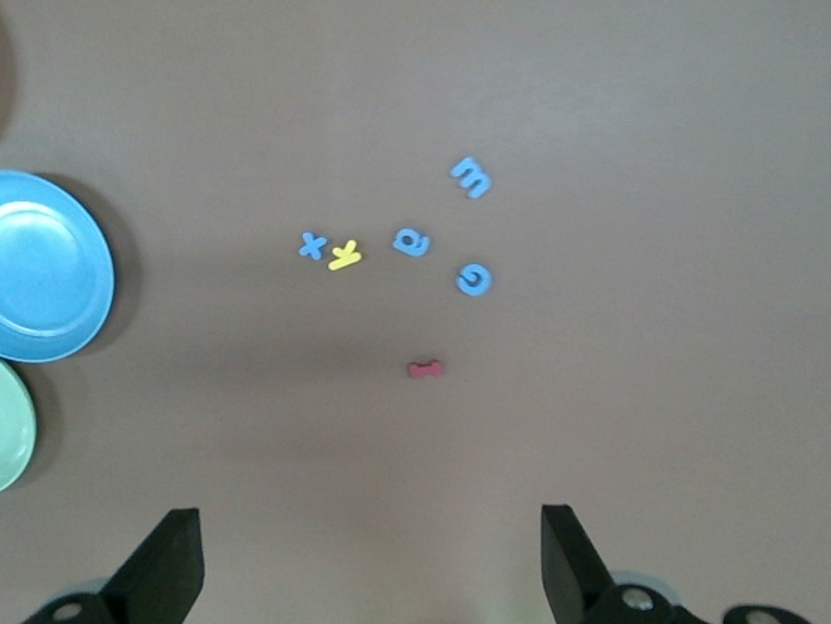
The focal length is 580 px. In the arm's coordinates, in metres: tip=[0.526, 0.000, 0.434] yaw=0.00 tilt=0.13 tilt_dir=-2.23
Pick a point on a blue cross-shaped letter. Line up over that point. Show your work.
Blue cross-shaped letter: pixel (314, 244)
Spot straight below the gripper: (427, 273)
Offset right in the image ≈ -0.114 m
Offset up in the image ≈ 0.031 m
Image right, in the arm's axes = (cos(yaw), sin(yaw)) = (cos(0.00), sin(0.00)) = (1.000, 0.000)
Image up, in the arm's axes = (-sin(yaw), cos(yaw)) = (0.000, 1.000)
Move = offset right × image right + offset up × image up = -0.114 × (1.000, 0.000) + 0.031 × (0.000, 1.000) = (-0.114, 0.031) m
New position = tip + move = (0.526, 0.000) + (-0.114, 0.031) = (0.412, 0.031) m
Length of the move = √((-0.114)² + 0.031²) = 0.118 m
Lined up to begin with (within 0.02 m)? 0.118 ≥ 0.02, so no
